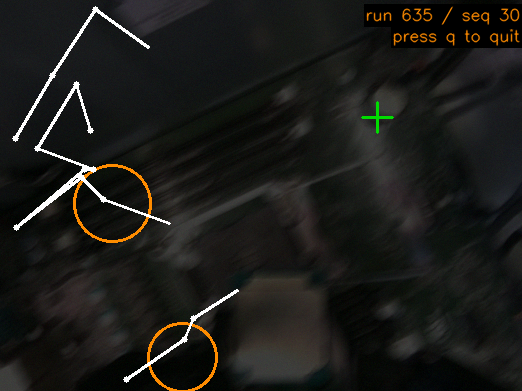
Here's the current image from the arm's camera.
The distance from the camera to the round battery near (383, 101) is seven inches.
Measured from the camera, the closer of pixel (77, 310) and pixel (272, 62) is pixel (272, 62).
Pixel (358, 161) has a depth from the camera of eight inches.
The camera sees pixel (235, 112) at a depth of eight inches.
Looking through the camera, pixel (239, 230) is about eight inches away.
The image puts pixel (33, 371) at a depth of seven inches.
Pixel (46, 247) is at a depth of eight inches.
